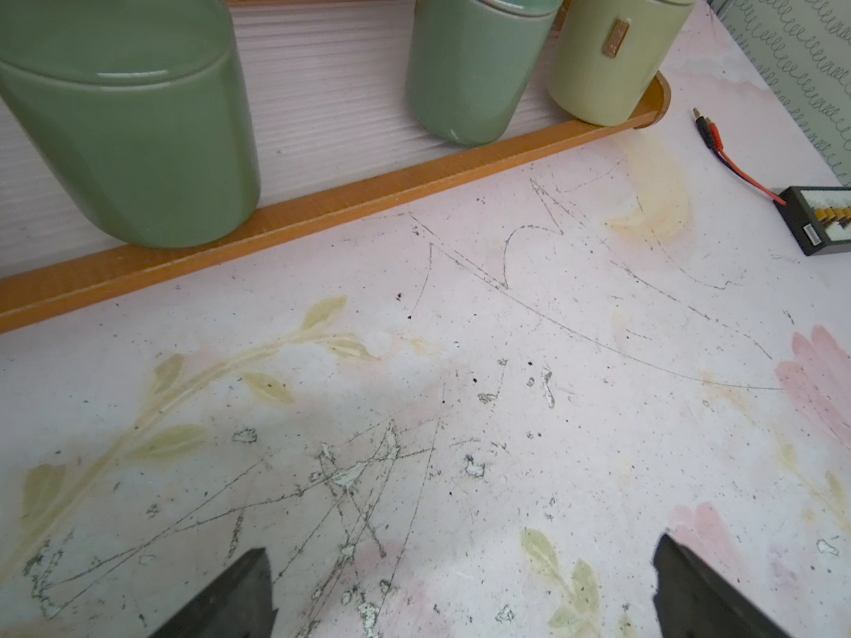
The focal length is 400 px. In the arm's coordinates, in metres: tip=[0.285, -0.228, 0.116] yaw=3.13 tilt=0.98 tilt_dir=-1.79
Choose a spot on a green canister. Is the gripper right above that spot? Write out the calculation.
Green canister: at (117, 80)
Where the gripper would land: (398, 569)
Offset right in the image ≈ -0.113 m
Offset up in the image ≈ 0.125 m
Image right, in the arm's axes = (cos(yaw), sin(yaw)) = (cos(3.13), sin(3.13)) = (-1.000, 0.012)
Image up, in the arm's axes = (-sin(yaw), cos(yaw)) = (-0.012, -1.000)
Move = offset right * image right + offset up * image up = -0.113 * (-1.000, 0.012) + 0.125 * (-0.012, -1.000) = (0.112, -0.126) m
Target = tip + move = (0.285, -0.228) + (0.112, -0.126) = (0.397, -0.354) m
Length of the move = sqrt(0.112^2 + (-0.126)^2) = 0.169 m
Lined up (within 0.02 m)? 0.169 >= 0.02, so no
